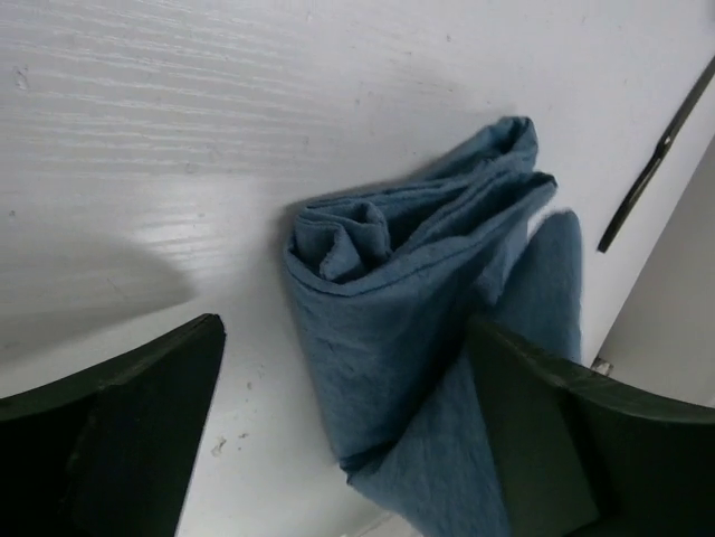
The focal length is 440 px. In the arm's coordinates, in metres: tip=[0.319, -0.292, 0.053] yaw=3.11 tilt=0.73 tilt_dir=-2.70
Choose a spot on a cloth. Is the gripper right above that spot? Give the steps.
Cloth: at (391, 267)
Going straight down, the gripper lands at: (321, 304)
Error right in the picture ≈ 0.022 m
Error up in the picture ≈ 0.014 m
Picture right, in the arm's axes = (cos(yaw), sin(yaw)) = (cos(3.11), sin(3.11)) = (-1.000, 0.032)
Picture up, in the arm's axes = (-sin(yaw), cos(yaw)) = (-0.032, -1.000)
Move = error right × picture right + error up × picture up = 0.022 × (-1.000, 0.032) + 0.014 × (-0.032, -1.000) = (-0.022, -0.013) m
Goal = tip + move = (0.319, -0.292) + (-0.022, -0.013) = (0.297, -0.305) m
Distance to move = √((-0.022)² + (-0.013)²) = 0.026 m
Lined up (within 0.02 m)? 0.026 ≥ 0.02, so no
